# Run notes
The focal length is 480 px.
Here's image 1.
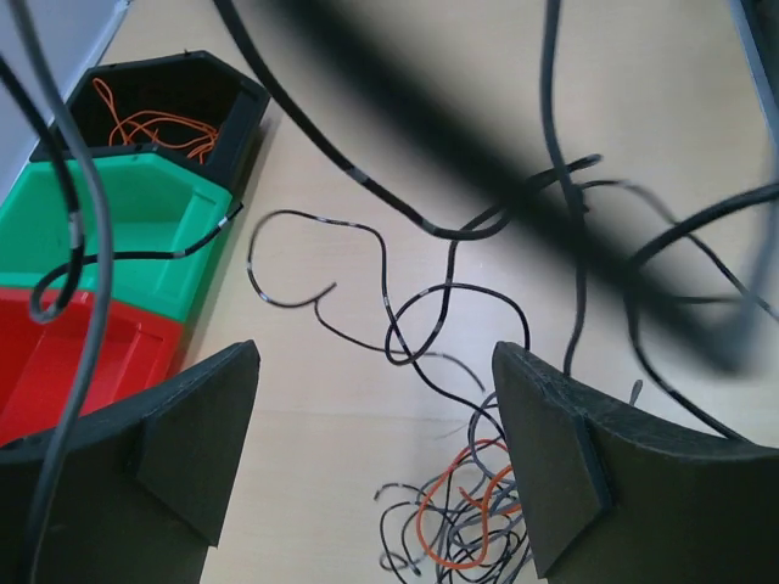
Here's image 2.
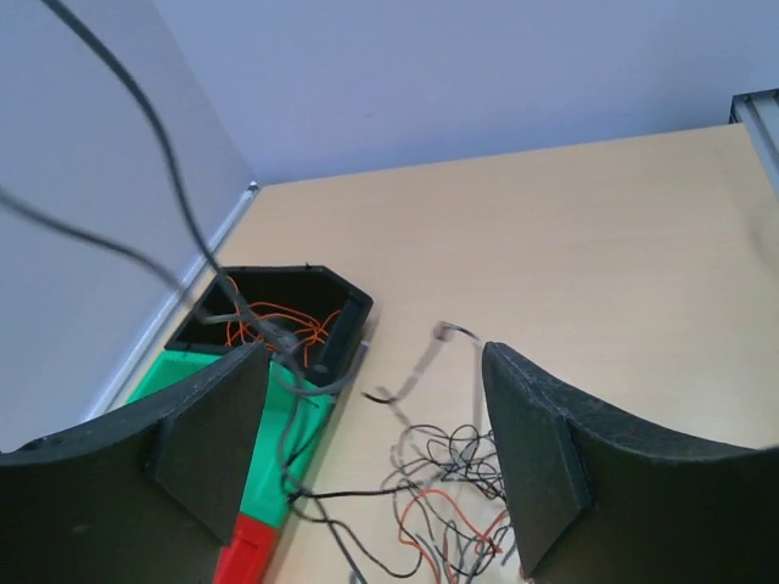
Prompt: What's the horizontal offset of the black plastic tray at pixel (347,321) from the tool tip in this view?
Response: left: 40 millimeters

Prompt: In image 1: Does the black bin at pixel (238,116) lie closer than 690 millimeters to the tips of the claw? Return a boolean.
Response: true

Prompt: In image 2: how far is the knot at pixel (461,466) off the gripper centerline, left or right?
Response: right: 62 millimeters

